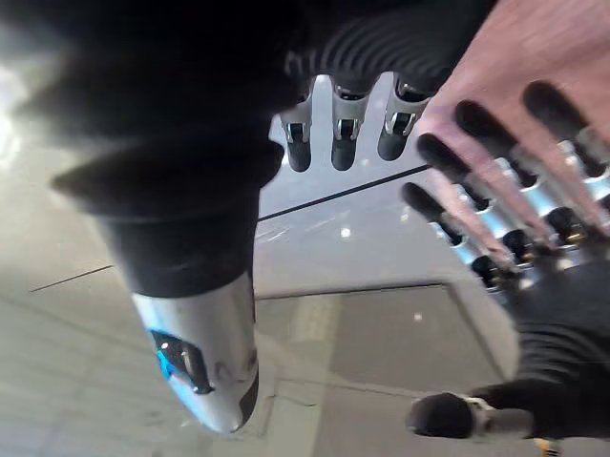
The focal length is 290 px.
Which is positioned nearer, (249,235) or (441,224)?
(249,235)

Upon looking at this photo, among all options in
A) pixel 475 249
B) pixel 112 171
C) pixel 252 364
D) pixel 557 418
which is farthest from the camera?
pixel 475 249

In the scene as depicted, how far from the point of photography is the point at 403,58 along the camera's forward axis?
0.234ft

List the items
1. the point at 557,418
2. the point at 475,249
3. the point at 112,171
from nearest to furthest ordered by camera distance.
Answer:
the point at 112,171
the point at 557,418
the point at 475,249

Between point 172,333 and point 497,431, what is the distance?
134 mm

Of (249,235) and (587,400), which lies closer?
(249,235)

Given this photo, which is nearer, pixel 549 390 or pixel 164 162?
pixel 164 162

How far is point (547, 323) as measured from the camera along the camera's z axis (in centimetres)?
15.6

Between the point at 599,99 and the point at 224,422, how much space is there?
0.26m

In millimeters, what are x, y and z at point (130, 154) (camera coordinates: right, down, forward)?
(-29, -12, 47)

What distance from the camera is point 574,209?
15.9 cm

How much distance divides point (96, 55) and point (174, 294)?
0.04 meters

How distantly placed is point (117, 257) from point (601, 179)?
217 mm

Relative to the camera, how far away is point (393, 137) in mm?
172

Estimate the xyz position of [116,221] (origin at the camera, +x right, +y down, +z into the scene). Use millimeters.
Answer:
(-34, -1, 50)

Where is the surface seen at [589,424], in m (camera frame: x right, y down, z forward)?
(0.132, 0.091, 0.129)

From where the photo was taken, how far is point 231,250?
0.199 feet

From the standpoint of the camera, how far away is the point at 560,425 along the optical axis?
0.427 ft

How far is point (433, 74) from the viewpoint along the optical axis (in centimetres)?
8.1

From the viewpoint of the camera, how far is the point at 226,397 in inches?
2.90

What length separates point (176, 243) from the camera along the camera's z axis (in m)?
0.06

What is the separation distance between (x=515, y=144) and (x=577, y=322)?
3.98 inches
